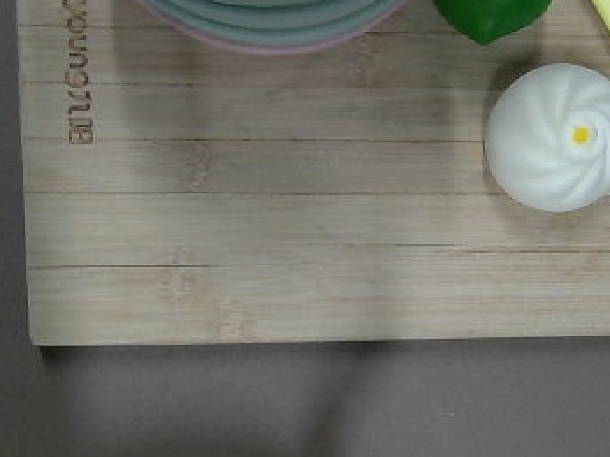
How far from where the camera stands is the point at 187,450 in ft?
1.19

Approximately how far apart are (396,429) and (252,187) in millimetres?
129

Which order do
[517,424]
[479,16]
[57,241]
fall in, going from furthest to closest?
[517,424]
[57,241]
[479,16]

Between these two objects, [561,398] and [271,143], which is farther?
[561,398]

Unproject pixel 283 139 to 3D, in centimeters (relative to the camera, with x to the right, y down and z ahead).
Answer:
(-0.9, -3.7, 34.6)

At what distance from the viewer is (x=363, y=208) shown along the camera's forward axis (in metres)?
0.35

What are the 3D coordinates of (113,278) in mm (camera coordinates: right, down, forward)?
(-80, 21, 343)

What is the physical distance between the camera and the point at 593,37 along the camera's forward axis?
1.163ft

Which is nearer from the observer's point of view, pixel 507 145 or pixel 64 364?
pixel 507 145

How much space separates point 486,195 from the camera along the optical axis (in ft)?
1.16

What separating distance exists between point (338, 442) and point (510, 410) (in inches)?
3.21

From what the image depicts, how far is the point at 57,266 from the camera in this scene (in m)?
0.34

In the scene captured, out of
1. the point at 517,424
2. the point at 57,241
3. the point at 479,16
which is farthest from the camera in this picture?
the point at 517,424

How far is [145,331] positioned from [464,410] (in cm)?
14.9

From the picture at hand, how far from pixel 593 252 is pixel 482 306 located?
0.181 ft

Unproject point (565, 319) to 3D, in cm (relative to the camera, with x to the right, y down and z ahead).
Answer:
(11.6, 4.0, 35.7)

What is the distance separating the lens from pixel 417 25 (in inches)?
13.72

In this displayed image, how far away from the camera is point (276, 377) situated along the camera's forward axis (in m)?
0.36

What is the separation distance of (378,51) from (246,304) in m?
0.12

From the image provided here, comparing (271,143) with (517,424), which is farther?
(517,424)

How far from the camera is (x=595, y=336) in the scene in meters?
0.37

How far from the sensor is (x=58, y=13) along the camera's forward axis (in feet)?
1.11

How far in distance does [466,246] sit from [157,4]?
0.17 metres
